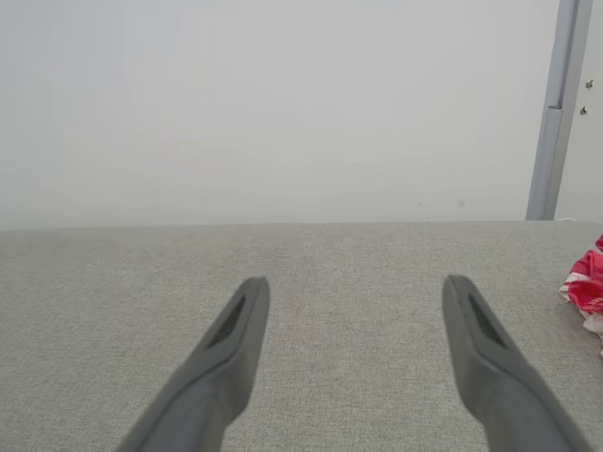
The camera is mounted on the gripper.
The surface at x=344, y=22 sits 559 millimetres from the camera.
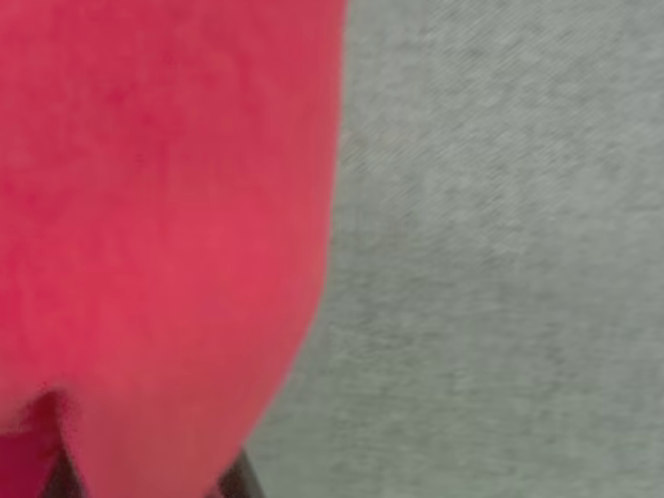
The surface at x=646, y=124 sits 180 millimetres from the camera.
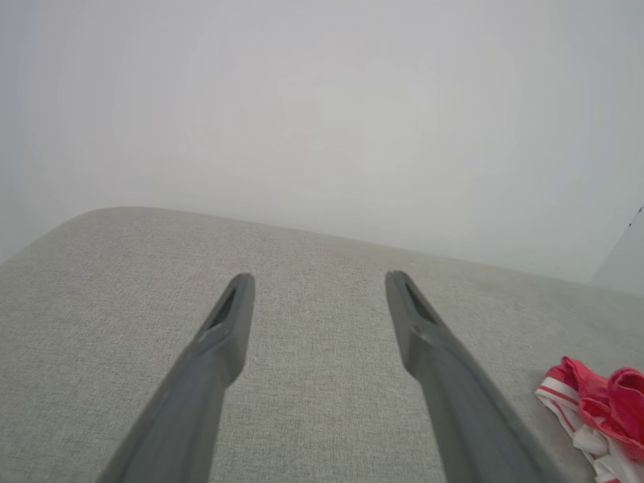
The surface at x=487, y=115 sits 586 millimetres from the camera.
